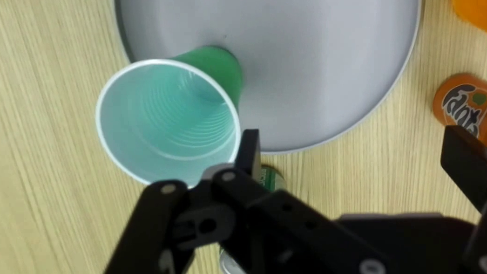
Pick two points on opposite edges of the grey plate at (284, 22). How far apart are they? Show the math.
Physical size ~ 26.7 cm
Edge pixels: (124, 45), (412, 45)
Size in the image = 412 - 124 = 288 px
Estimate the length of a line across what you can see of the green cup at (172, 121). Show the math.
Physical size ~ 10.3 cm
Edge pixels: (96, 119), (237, 124)
Size in the image = sqrt((237 - 96)**2 + (124 - 119)**2) = 141 px
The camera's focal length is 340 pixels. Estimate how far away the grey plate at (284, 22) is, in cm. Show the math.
Depth = focal length * physical size / size in the image = 340 * 26.7 / 288 = 31.5 cm
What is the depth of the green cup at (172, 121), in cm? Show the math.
Depth = focal length * physical size / size in the image = 340 * 10.3 / 141 = 24.8 cm
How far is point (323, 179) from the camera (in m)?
0.37
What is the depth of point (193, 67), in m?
0.19
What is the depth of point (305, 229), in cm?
8.4
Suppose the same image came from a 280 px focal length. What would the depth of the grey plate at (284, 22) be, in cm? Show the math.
Depth = focal length * physical size / size in the image = 280 * 26.7 / 288 = 26.0 cm
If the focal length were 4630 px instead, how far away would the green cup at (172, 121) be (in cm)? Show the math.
Depth = focal length * physical size / size in the image = 4630 * 10.3 / 141 = 338.2 cm
